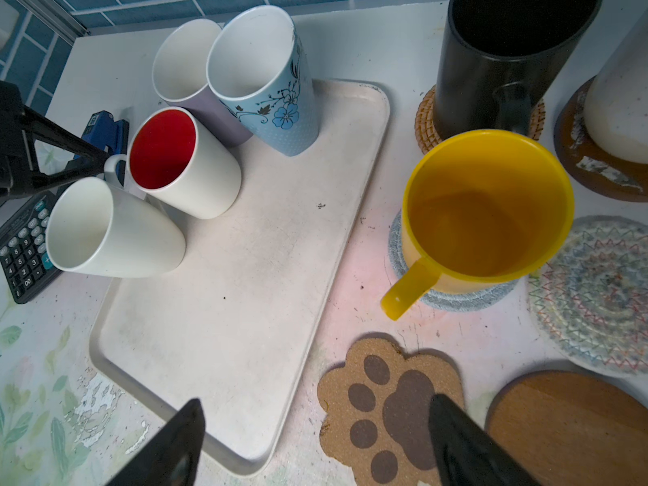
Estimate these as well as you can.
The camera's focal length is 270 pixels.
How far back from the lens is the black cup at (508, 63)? 170 millimetres
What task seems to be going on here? The robot or gripper seems to be sorting cups between a tray and coasters.
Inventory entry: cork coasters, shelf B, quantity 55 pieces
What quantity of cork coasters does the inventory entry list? 55 pieces
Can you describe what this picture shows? A gripper's view of a light tabletop with several cups, a pale tray and an assortment of coasters.
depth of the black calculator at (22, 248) 382 millimetres
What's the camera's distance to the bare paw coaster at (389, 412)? 227 millimetres
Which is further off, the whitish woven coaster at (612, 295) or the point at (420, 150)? the point at (420, 150)
